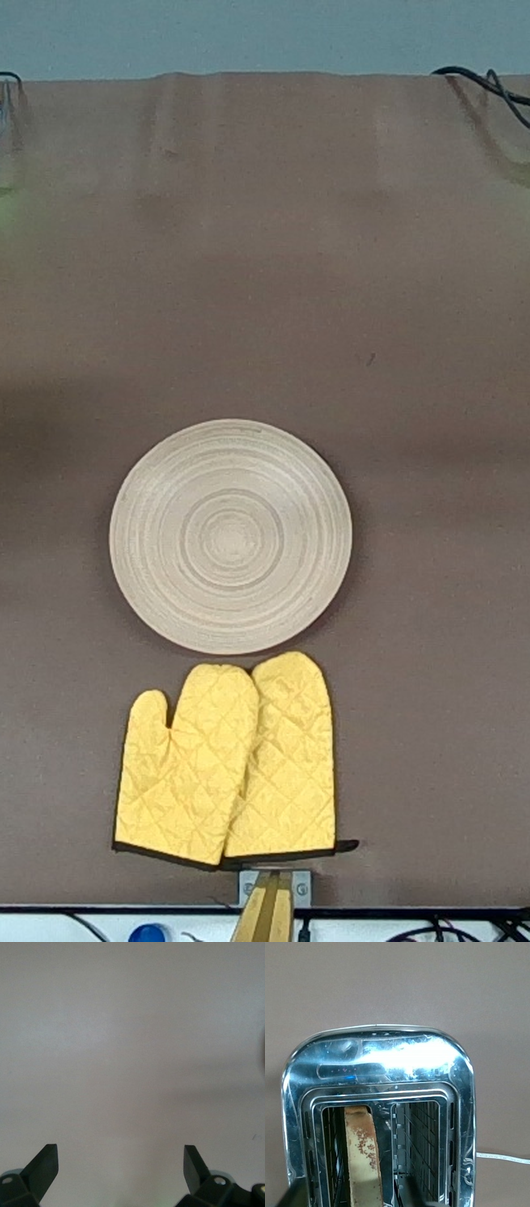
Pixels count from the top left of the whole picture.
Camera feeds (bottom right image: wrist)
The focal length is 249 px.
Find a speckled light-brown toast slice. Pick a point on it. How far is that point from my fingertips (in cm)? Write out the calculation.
Where the fingertips would meet: at (355, 1187), depth ≈ 16.4 cm
Speckled light-brown toast slice: at (363, 1173), depth ≈ 16.2 cm
Forward = object depth − fingertip depth = 16.2 − 16.4 = -0.2 cm
Right of the fingertips ≈ 0.5 cm
Down from the fingertips ≈ -1.0 cm
Distance = √(forward² + right² + down²) = √((-0.2)² + 0.5² + (-1.0)²) = 1.1 cm
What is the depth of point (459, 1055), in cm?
18.2
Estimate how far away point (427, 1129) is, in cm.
22.8
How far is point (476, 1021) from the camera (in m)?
0.357
